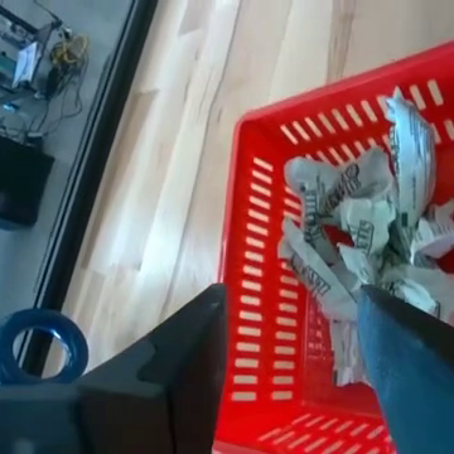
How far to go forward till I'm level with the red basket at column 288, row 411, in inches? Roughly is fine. I'd say 2 inches.
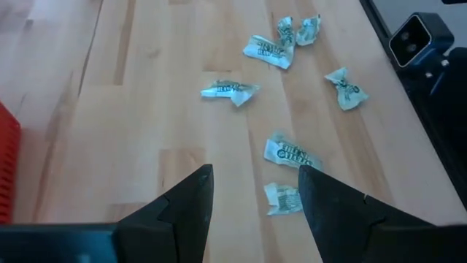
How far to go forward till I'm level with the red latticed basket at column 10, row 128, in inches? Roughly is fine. I'd say 4 inches.
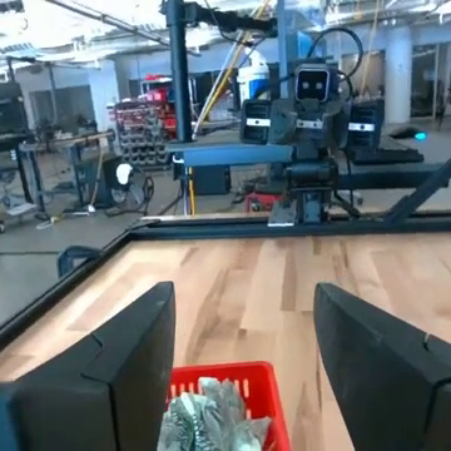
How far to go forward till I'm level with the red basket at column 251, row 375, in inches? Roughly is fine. I'd say 5 inches.
